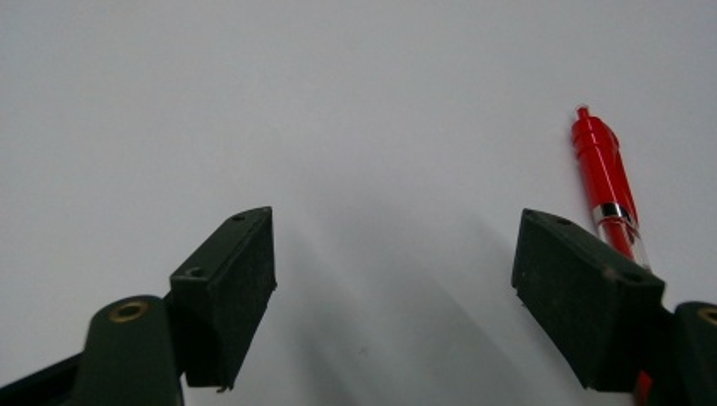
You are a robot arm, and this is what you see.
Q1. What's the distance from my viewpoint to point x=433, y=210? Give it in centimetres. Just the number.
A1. 14.0

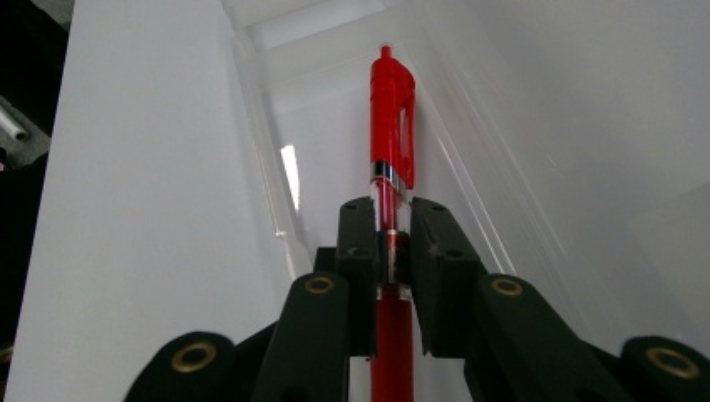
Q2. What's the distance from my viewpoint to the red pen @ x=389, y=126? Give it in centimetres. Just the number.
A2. 10.1

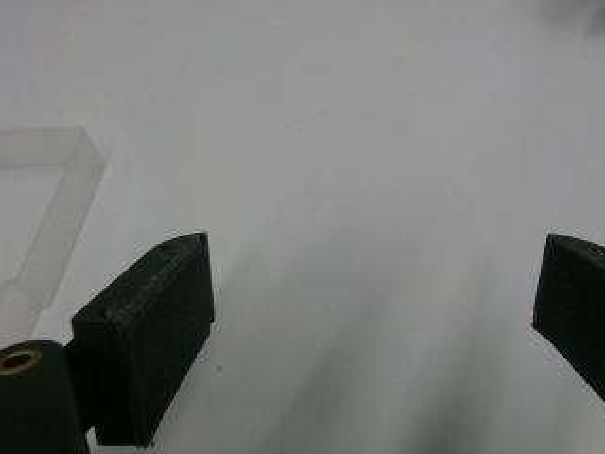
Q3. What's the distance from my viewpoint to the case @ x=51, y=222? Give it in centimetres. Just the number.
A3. 16.9

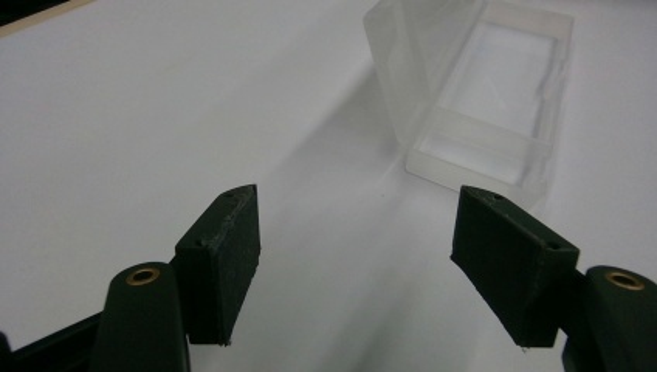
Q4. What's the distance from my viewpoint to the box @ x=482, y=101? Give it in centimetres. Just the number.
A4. 24.4

